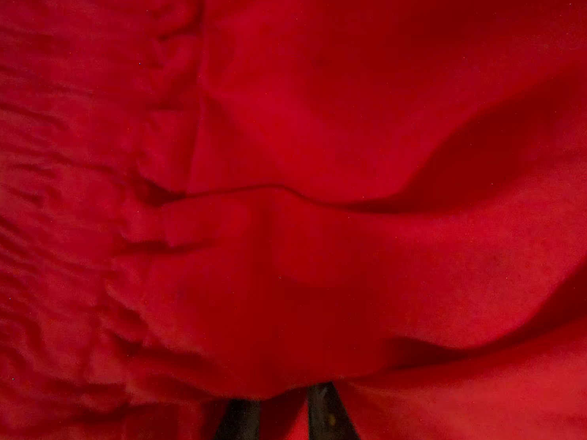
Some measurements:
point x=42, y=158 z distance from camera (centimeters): 6.6
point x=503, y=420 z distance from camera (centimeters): 9.7
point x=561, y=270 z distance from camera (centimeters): 8.4
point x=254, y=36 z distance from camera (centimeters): 6.8
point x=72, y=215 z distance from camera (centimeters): 6.7
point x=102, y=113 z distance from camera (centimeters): 6.5
